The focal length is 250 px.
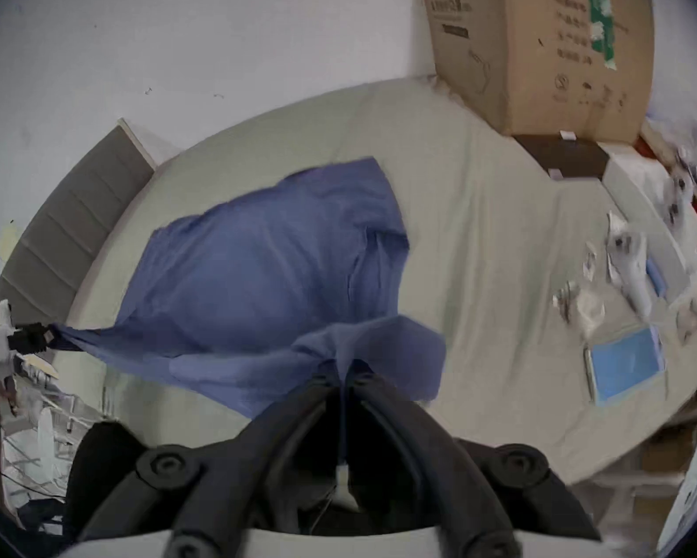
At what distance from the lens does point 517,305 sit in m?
0.257

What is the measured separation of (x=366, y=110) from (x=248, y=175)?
0.391 m

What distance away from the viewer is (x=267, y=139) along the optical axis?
26.73 inches

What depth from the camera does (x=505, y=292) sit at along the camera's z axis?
269 millimetres

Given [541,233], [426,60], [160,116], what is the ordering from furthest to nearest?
[160,116] → [426,60] → [541,233]

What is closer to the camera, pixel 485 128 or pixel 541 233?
pixel 541 233

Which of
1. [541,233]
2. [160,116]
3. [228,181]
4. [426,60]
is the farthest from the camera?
[160,116]

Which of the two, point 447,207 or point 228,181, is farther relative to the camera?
point 228,181

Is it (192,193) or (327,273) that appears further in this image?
(192,193)

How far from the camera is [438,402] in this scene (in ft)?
0.756

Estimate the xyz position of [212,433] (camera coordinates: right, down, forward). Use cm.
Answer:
(-17.5, 20.7, 25.7)

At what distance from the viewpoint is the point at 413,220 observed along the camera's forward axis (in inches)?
14.14

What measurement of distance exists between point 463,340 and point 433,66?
1057 millimetres

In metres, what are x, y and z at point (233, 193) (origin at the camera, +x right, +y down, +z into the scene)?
(-0.280, -0.205, 0.539)

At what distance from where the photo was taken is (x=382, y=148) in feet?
1.584

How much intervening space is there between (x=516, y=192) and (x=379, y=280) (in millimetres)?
282

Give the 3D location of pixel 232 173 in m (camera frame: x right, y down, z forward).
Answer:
(-0.324, -0.291, 0.607)

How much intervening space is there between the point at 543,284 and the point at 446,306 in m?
0.138

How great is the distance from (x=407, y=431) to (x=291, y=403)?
0.127 ft

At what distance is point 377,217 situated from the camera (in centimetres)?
36.1

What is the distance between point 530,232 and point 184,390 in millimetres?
560

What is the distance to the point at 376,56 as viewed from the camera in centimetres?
71.1

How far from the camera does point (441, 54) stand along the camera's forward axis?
0.604 metres
